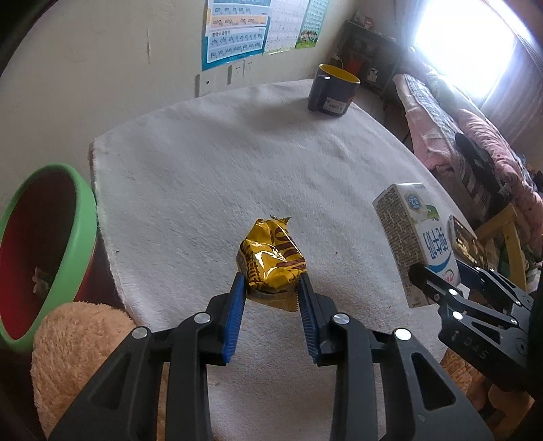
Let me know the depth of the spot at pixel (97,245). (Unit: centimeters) 15.5 centimeters
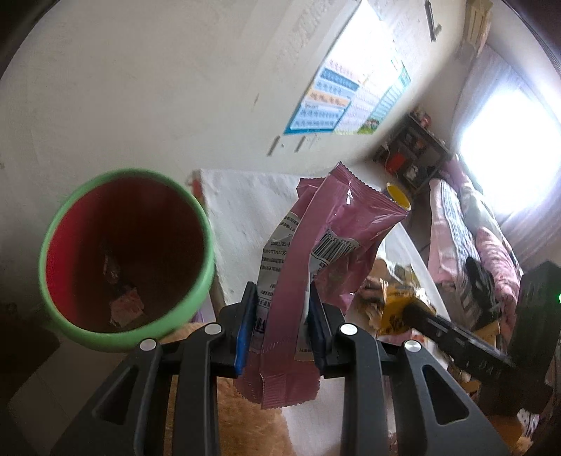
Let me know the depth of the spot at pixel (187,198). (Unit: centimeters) 26.6 centimeters
